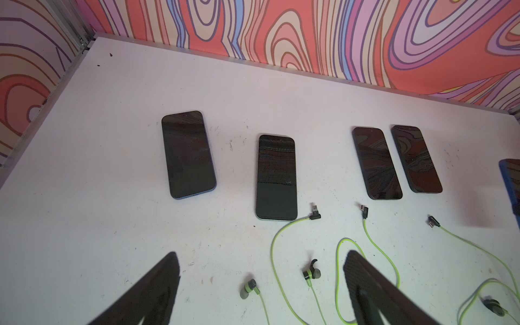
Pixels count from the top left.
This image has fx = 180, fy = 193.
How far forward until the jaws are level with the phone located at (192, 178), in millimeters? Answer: The approach-axis offset between the TCP and the phone located at (192, 178) is 188 mm.
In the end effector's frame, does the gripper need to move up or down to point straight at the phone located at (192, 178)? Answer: To aim directly at the phone located at (192, 178), the end effector must shift, in its own frame, down.
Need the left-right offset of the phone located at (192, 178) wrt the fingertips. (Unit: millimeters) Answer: The TCP must translate sideways to align with the phone located at (192, 178), by 111 mm left.
